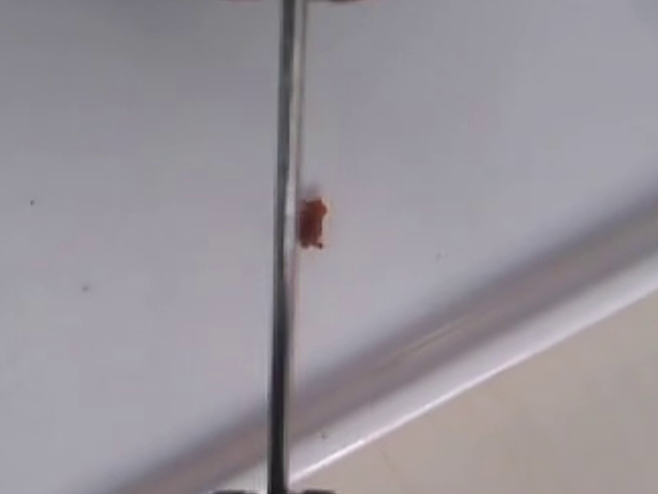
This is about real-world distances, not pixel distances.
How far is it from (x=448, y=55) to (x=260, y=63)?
45 millimetres

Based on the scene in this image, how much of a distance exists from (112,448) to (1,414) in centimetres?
3.0

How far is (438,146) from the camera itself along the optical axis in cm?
22.7

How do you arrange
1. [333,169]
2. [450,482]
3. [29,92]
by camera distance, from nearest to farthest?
[450,482] → [333,169] → [29,92]

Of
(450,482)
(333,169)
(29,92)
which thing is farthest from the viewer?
(29,92)

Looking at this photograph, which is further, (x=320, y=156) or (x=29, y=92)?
(x=29, y=92)

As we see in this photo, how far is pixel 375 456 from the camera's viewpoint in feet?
0.689

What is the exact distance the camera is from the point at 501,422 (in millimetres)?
207

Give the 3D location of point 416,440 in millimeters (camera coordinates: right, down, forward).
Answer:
(18, 41, 209)

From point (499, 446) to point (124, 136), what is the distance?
0.116m

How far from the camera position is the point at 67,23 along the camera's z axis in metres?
0.258

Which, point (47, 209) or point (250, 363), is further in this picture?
point (47, 209)

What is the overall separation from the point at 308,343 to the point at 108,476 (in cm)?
5.4

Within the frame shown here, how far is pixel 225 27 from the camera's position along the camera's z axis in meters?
0.248

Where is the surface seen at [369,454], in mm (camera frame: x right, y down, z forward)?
(9, 44, 210)

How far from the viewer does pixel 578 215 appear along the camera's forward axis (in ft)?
0.708

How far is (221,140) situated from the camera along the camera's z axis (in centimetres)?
23.9

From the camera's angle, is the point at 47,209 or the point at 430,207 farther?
the point at 47,209

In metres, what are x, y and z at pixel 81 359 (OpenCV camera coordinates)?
(-0.058, 0.026, 0.229)

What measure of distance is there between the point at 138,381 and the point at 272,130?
0.218 feet

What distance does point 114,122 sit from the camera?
0.246m

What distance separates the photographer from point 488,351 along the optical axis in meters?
0.204

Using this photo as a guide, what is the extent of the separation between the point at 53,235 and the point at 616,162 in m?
0.131
